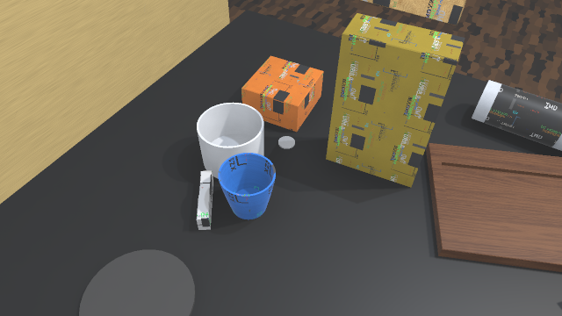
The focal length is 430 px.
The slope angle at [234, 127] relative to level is 89 degrees.
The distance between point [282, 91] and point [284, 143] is 0.061 metres.
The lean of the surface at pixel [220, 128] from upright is 1 degree.
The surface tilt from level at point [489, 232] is 0 degrees.
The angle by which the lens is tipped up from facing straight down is 43 degrees.
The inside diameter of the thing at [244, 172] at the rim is 0.050 metres.
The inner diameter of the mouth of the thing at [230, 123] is 0.066 metres.
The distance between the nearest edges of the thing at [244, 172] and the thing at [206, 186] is 0.016 metres.
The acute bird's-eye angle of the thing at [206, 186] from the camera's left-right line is 87 degrees.
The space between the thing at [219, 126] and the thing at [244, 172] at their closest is 0.007 metres.
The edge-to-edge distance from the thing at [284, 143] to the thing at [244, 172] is 0.069 metres.
